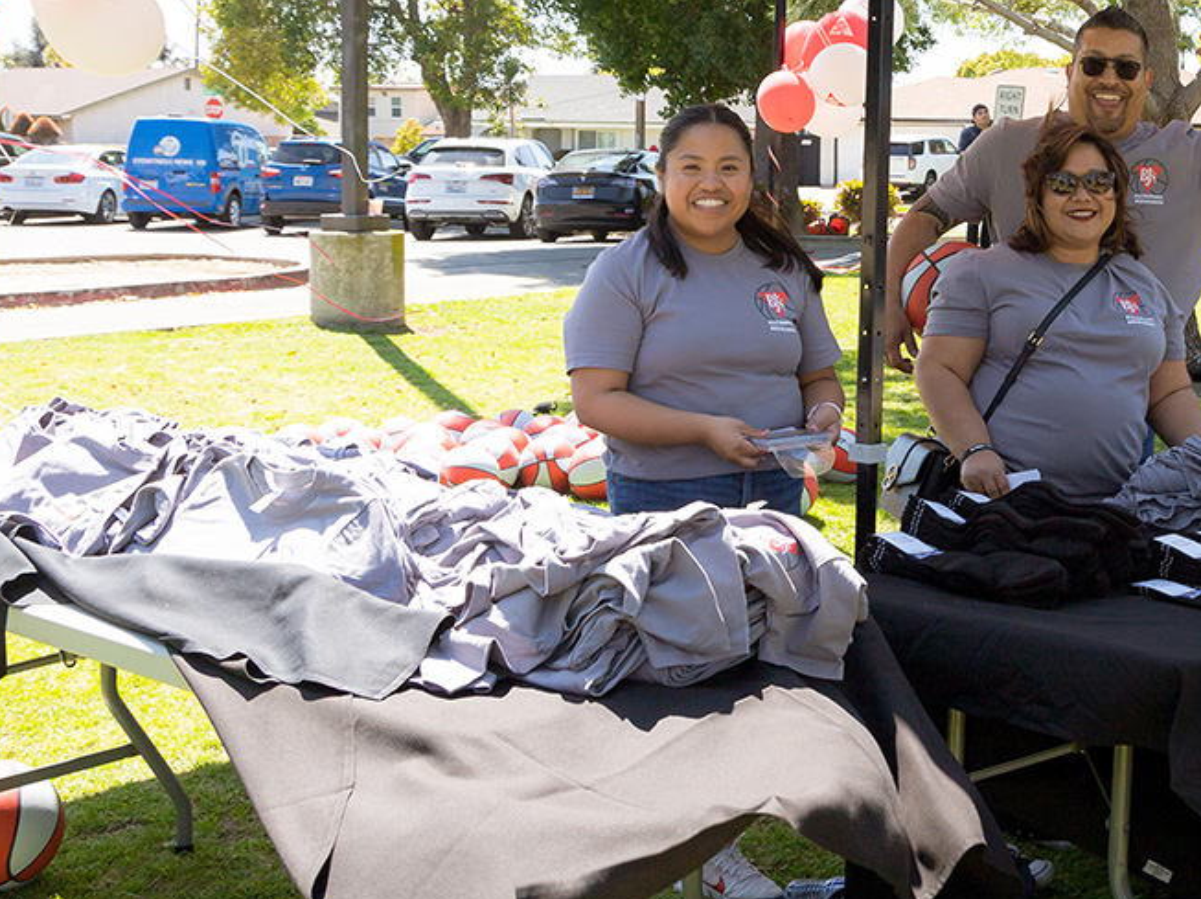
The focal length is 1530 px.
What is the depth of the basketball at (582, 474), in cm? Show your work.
Endpoints: (592, 435), (592, 503)
Real size ≈ 26.1 cm
Size in pixels = 503 − 435 = 68 px
Distance from the camera = focal length × real size ÷ size in pixels = 1530 × 26.1 ÷ 68 = 587.2 cm
